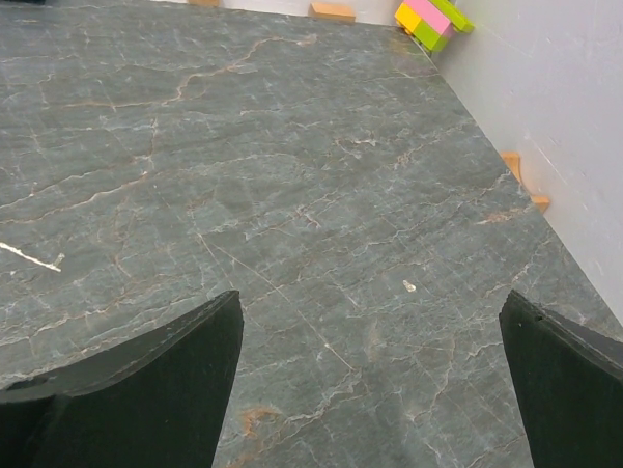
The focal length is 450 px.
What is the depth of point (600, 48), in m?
0.364
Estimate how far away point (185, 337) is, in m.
0.103
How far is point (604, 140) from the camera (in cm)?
37.0
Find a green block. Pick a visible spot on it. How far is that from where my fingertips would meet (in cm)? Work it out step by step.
Where the fingertips would meet: at (371, 299), depth ≈ 15.0 cm
Green block: at (434, 42), depth ≈ 52.1 cm
Ahead = object depth - fingertip depth = 52.1 - 15.0 = 37.1 cm
Right of the fingertips ≈ 7.0 cm
Down from the fingertips ≈ -25.8 cm
Straight-line distance = √(ahead² + right² + down²) = √(37.1² + 7.0² + (-25.8)²) = 45.7 cm
